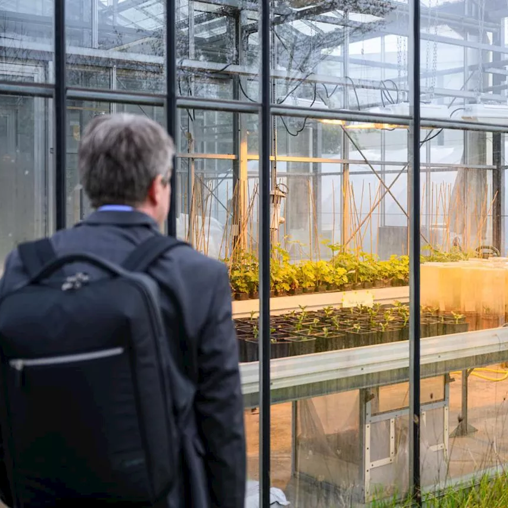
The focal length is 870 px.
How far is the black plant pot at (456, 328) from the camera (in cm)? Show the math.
Endpoints: (443, 328), (468, 325)
Real size ≈ 12.0 cm
Size in pixels = √((468 − 443)² + (328 − 325)²) = 25 px
Distance from the camera = focal length × real size ÷ size in pixels = 870 × 12.0 ÷ 25 = 417.6 cm
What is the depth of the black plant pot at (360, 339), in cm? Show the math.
Endpoints: (345, 338), (381, 336)
Real size ≈ 15.3 cm
Size in pixels = √((381 − 345)² + (338 − 336)²) = 36 px
Distance from the camera = focal length × real size ÷ size in pixels = 870 × 15.3 ÷ 36 = 369.8 cm
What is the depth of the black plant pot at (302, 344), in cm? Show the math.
Endpoints: (286, 338), (315, 338)
Real size ≈ 11.7 cm
Size in pixels = 315 − 286 = 29 px
Distance from the camera = focal length × real size ÷ size in pixels = 870 × 11.7 ÷ 29 = 351.0 cm
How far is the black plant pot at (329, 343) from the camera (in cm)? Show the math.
Endpoints: (315, 343), (344, 339)
Real size ≈ 12.4 cm
Size in pixels = √((344 − 315)² + (343 − 339)²) = 29 px
Distance from the camera = focal length × real size ÷ size in pixels = 870 × 12.4 ÷ 29 = 372.0 cm
